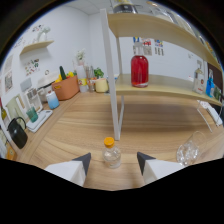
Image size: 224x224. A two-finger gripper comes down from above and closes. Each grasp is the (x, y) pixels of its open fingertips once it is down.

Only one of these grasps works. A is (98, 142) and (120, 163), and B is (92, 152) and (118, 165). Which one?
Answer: A

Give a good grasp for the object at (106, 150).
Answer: [[99, 150], [122, 153]]

